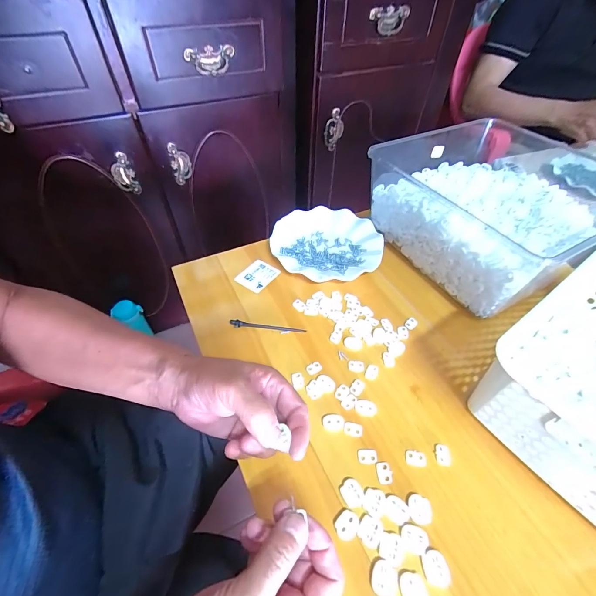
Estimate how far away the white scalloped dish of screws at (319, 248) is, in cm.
52.8
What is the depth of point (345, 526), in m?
0.281
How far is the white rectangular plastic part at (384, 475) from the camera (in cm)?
31.2
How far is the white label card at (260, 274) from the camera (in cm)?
49.8
